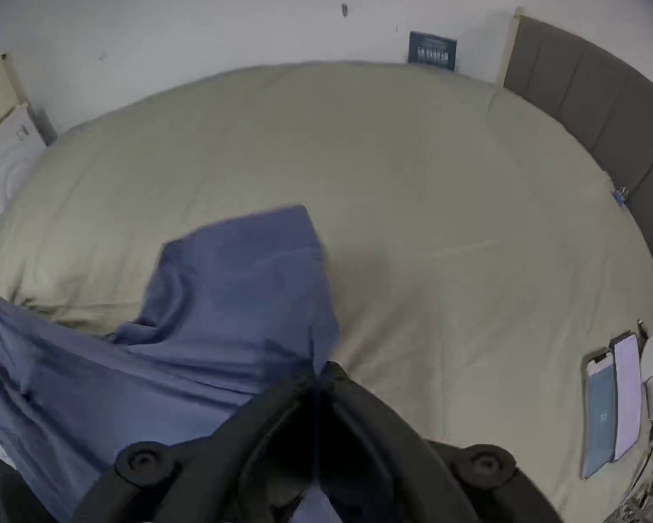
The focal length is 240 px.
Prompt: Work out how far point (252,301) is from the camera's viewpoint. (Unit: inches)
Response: 7.4 in

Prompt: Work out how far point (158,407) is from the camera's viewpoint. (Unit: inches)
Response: 5.9 in

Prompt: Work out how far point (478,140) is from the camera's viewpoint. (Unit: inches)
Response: 12.5 in

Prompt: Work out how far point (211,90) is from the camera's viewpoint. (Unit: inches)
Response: 20.0 in

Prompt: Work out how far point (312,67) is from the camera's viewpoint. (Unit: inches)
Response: 22.2 in

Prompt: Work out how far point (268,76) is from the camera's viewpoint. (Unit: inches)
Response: 20.9 in

